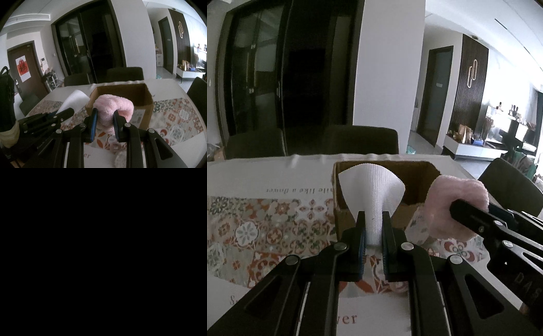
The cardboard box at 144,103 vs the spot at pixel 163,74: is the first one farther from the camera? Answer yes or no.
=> no
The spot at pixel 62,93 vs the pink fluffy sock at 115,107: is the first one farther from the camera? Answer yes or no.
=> yes
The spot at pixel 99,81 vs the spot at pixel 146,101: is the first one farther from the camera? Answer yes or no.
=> yes
